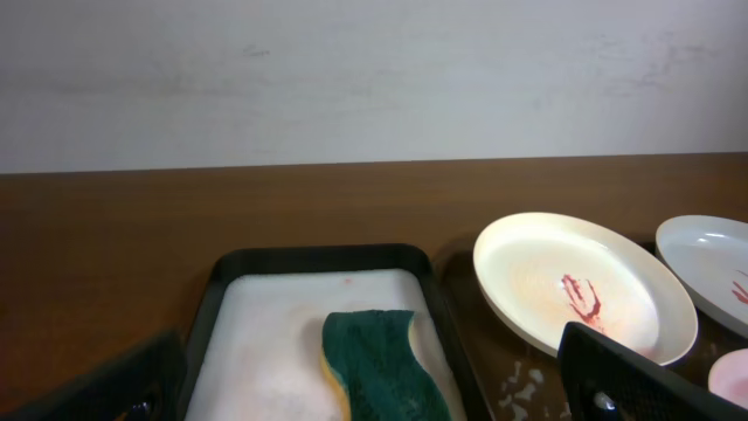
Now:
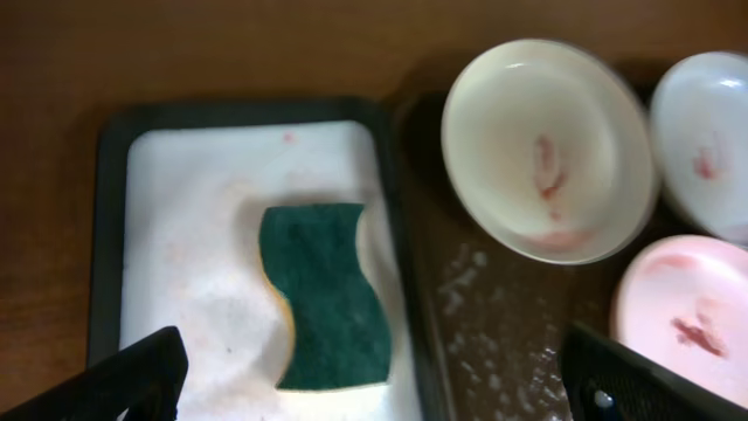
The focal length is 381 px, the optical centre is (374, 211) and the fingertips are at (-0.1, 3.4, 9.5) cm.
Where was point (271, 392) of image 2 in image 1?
out of view
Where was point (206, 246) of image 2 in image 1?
[274, 350]
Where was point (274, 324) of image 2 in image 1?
[330, 419]
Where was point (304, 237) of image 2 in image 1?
[361, 335]
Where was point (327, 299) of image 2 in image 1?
[383, 381]
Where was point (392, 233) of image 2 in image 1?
[441, 344]
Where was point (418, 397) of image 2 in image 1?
out of view
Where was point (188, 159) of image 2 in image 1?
[269, 294]
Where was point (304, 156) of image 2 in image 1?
[361, 292]
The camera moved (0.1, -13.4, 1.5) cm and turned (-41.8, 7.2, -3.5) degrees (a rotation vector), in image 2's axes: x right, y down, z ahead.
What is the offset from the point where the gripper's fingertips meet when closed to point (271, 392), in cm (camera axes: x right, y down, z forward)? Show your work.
In image 1: out of view, so can't triangulate
Depth ≈ 23.0 cm
Right of the camera = (x - centre x) * depth / focal length = (271 - 374) * 23.0 / 381 = -6.2 cm
Down from the camera = (y - centre y) * depth / focal length = (392 - 211) * 23.0 / 381 = 10.9 cm
Offset = (right, down, depth) - fingertips = (-6.2, 10.9, 23.0) - (-0.1, 3.4, 9.5) = (-6.1, 7.5, 13.5) cm
Would closing now pinch that exact spot? no
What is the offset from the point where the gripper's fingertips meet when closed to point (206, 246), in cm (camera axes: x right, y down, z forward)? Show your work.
In image 1: (274, 350)
Lens distortion: small
Corrected for the turn = (274, 350) rotated by (41.8, -7.2, 3.5) degrees = (217, 50)
Shift in y = 50 - 246 = -196 px
Pixels from centre = 50 - 211 = -161 px
Depth = (focal length * move down - pixels from centre * move ahead) / shift = (381 * (-13.4) - (-161) * 1.5) / (-196) = (-5105.4 - (-241.5)) / (-196) = -4863.9 / (-196) = 24.8 cm
Right of the camera = (x - centre x) * depth / focal length = (206 - 374) * 24.8 / 381 = -10.9 cm
Down from the camera = (y - centre y) * depth / focal length = (246 - 211) * 24.8 / 381 = 2.3 cm
Offset = (right, down, depth) - fingertips = (-10.9, 2.3, 24.8) - (-0.1, 3.4, 9.5) = (-10.8, -1.1, 15.3) cm
Would closing now pinch that exact spot? no
